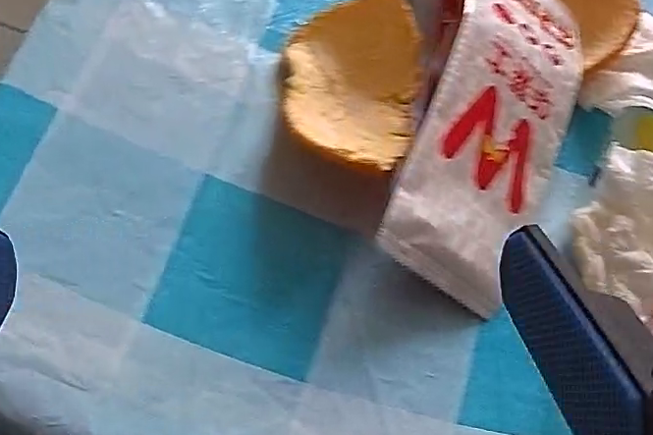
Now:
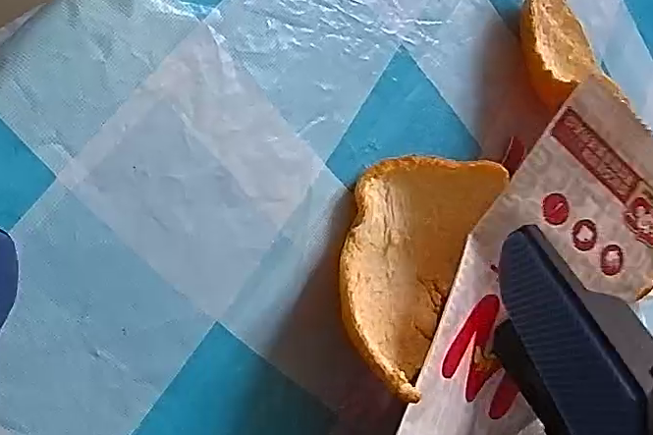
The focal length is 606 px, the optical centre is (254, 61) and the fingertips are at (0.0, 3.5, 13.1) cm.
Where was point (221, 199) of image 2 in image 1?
[179, 90]
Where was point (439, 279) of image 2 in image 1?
[398, 93]
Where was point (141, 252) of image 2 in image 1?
[129, 138]
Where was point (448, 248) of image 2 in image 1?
[393, 68]
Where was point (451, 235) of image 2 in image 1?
[389, 58]
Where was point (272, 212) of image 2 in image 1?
[223, 88]
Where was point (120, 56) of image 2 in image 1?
[77, 29]
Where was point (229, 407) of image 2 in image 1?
[241, 236]
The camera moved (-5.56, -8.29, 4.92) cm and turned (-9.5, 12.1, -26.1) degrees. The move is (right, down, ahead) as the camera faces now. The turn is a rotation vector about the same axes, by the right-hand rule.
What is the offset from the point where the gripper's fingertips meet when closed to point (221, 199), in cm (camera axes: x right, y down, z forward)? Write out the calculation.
Same point in image 1: (179, 90)
Lens distortion: small
Without the rotation = (179, 90) rotated by (9.5, -12.1, 26.1) degrees = (64, -77)
Disparity in y = -77 - 199 = -276 px
Pixels from centre = -77 - 61 = -138 px
Depth = (focal length * move down - pixels from centre * move ahead) / disparity = (606 * (-8.29) - (-138) * 4.92) / (-276) = (-5023.74 - (-678.96)) / (-276) = -4344.78 / (-276) = 15.7 cm
Right of the camera = (x - centre x) * depth / focal length = (221 - 254) * 15.7 / 606 = -0.9 cm
Down from the camera = (y - centre y) * depth / focal length = (199 - 61) * 15.7 / 606 = 3.6 cm
From the fingertips = (right, down, depth) - fingertips = (-0.9, 3.6, 15.7) - (0.0, 3.5, 13.1) = (-0.9, 0.1, 2.6) cm
Would closing now pinch that exact spot? no
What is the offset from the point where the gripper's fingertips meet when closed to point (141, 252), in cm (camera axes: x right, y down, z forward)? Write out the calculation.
Same point in image 1: (129, 138)
Lens distortion: small
Without the rotation = (129, 138) rotated by (9.5, -12.1, 26.1) degrees = (-9, -56)
Disparity in y = -56 - 252 = -308 px
Pixels from centre = -56 - 61 = -117 px
Depth = (focal length * move down - pixels from centre * move ahead) / disparity = (606 * (-8.29) - (-117) * 4.92) / (-308) = (-5023.74 - (-575.64)) / (-308) = -4448.1 / (-308) = 14.4 cm
Right of the camera ≈ -2.8 cm
Down from the camera ≈ 4.8 cm
From the fingertips = (right, down, depth) - fingertips = (-2.8, 4.8, 14.4) - (0.0, 3.5, 13.1) = (-2.8, 1.3, 1.3) cm
Would closing now pinch that exact spot? maybe
